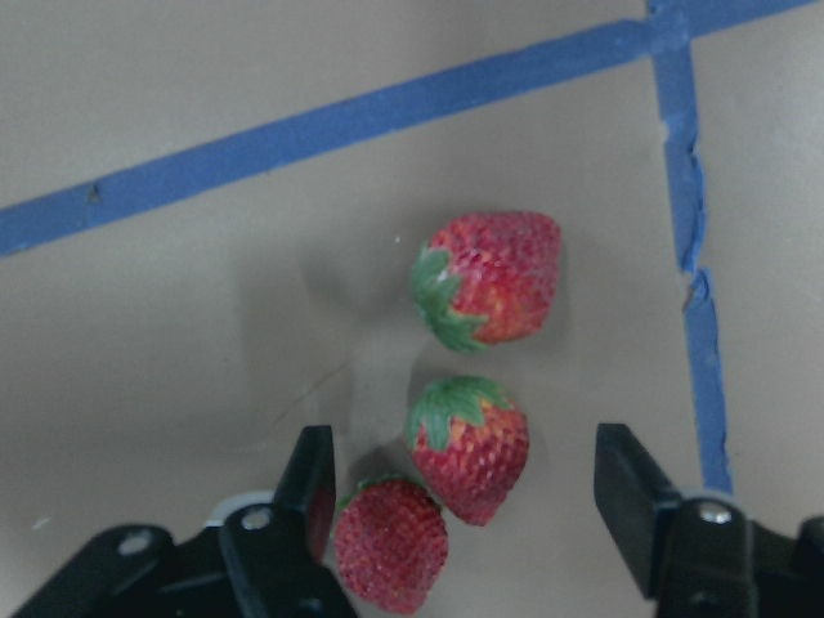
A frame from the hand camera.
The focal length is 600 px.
Input: The strawberry at (468, 434) width?
Options: 1.8 centimeters | 3.1 centimeters | 1.0 centimeters
Output: 3.1 centimeters
